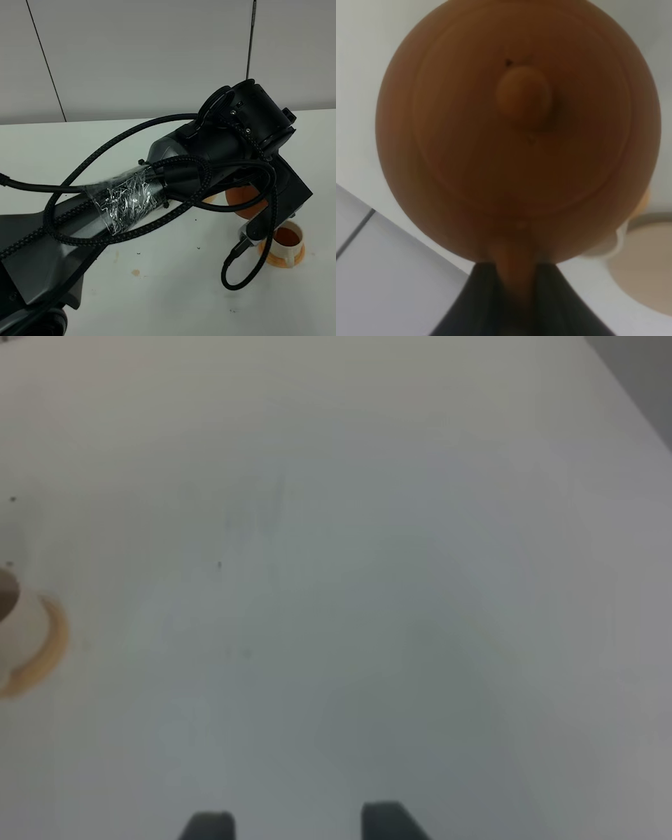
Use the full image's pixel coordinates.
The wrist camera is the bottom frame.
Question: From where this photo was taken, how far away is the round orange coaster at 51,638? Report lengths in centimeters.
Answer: 37.9 centimeters

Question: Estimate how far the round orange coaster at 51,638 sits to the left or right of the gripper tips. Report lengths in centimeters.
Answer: left by 12.4 centimeters

